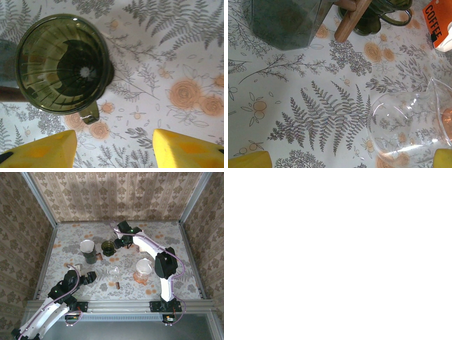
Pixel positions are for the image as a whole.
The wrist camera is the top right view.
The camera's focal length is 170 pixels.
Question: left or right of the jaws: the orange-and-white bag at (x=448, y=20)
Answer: Right

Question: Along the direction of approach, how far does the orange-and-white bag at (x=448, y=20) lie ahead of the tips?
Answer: 37.5 cm

